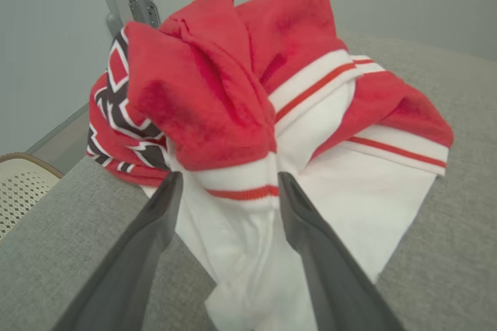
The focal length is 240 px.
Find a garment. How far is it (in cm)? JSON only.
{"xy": [251, 102], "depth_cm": 7.7}
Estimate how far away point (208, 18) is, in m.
0.112
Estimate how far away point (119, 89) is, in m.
0.102
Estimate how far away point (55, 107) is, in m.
0.569
